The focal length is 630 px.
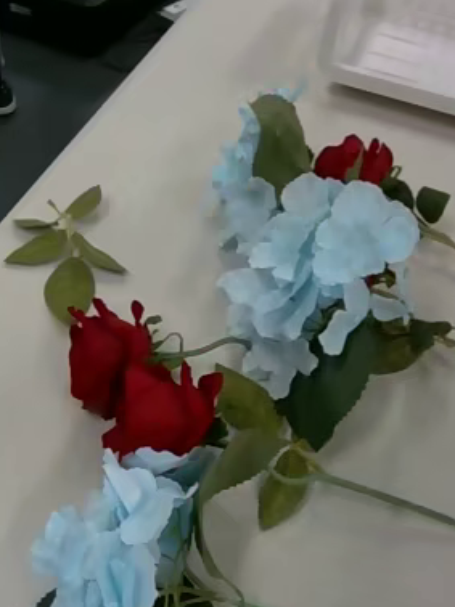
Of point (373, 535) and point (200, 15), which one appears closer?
point (373, 535)

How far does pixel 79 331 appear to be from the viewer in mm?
446

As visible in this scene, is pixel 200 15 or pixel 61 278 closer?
pixel 61 278

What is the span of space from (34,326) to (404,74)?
1.980 ft

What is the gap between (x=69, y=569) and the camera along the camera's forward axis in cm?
32.7

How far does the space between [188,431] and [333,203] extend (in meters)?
0.190

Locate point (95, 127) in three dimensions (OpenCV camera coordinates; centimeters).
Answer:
(-14.8, -19.7, 70.3)

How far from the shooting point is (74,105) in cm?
201.4

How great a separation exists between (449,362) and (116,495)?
328 mm

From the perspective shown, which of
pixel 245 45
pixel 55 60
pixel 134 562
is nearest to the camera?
pixel 134 562

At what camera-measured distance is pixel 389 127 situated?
77.5cm

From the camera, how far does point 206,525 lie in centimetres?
42.6

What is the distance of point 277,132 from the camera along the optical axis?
51.6cm

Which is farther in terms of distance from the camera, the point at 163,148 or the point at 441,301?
the point at 163,148

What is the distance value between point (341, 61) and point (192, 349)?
0.496 metres

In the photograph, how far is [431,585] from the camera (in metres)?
0.423

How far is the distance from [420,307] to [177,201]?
25.5 cm

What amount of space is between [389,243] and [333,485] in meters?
0.178

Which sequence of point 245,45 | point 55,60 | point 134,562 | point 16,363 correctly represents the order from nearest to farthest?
point 134,562, point 16,363, point 245,45, point 55,60

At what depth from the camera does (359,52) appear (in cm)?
86.9

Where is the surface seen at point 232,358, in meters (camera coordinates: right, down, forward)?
(0.003, 0.046, 0.522)

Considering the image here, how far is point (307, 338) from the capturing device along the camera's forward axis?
0.458 m

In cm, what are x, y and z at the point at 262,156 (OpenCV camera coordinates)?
(2.8, -12.1, 52.6)
